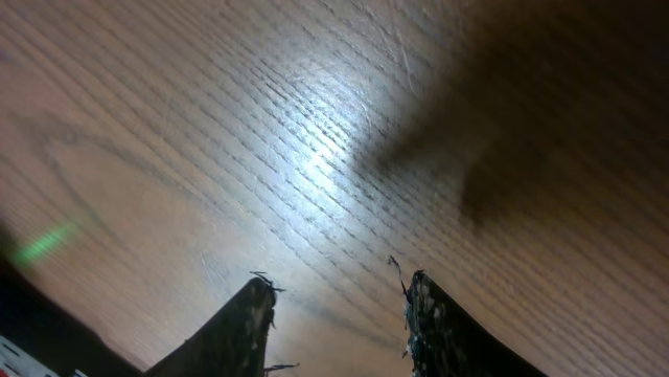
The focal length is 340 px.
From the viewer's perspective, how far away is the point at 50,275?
229mm

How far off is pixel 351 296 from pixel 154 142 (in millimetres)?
105

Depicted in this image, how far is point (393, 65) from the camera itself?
0.10m

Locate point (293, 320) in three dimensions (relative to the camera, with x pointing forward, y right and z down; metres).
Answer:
(0.165, -0.019, 0.065)

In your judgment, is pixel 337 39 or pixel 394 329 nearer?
pixel 337 39

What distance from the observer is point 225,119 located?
0.404 ft

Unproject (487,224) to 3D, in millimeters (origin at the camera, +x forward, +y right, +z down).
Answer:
(109, 50, 12)

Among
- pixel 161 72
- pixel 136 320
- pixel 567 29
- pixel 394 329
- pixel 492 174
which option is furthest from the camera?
pixel 136 320

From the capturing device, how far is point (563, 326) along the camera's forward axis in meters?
0.12

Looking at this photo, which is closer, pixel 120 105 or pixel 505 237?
pixel 505 237

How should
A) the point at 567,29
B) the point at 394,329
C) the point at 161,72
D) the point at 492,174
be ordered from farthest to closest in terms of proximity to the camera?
the point at 394,329 > the point at 161,72 > the point at 492,174 > the point at 567,29

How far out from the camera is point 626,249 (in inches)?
3.87

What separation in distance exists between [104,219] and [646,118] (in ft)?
0.72

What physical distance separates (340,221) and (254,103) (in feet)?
0.17

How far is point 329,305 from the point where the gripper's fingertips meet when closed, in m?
0.06

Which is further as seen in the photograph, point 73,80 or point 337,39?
point 73,80

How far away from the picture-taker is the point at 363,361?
16.2cm

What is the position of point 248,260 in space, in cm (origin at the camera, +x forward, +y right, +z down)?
(15.5, -3.8, 3.3)

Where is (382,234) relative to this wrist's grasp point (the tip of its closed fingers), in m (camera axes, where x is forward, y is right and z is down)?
(0.029, 0.019, -0.018)

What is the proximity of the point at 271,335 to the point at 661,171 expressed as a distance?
16.8 centimetres

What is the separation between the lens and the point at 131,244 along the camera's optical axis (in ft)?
0.59

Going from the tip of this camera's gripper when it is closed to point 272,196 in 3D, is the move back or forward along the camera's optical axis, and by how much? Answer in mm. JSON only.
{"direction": "forward", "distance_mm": 38}

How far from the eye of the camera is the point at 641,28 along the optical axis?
0.07 metres

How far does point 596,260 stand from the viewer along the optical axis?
0.10 meters

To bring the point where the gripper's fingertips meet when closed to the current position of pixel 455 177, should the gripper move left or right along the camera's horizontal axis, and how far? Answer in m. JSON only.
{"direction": "right", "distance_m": 0.039}

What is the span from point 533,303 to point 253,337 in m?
0.10

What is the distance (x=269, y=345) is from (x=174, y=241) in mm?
74
